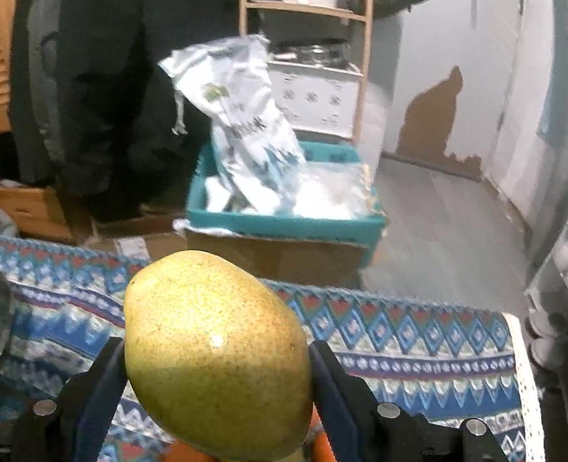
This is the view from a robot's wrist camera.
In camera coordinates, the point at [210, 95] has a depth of 0.511 m.
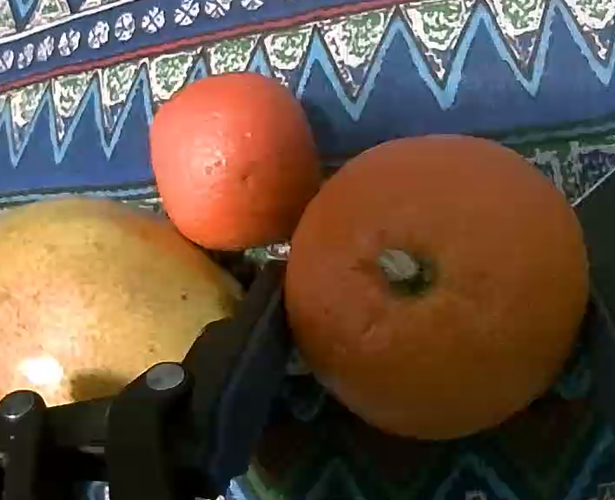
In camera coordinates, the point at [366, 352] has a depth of 0.092 m.
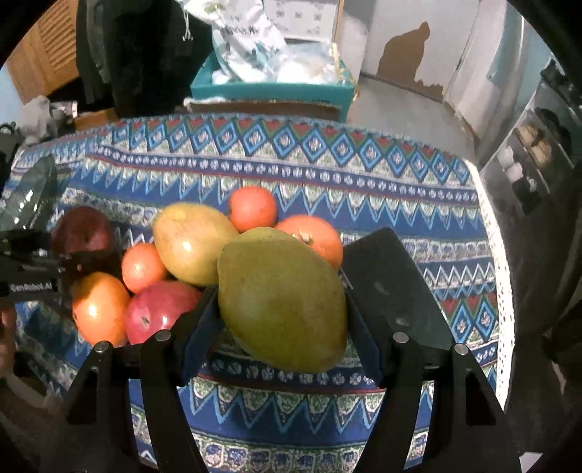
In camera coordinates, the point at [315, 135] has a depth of 0.256 m.
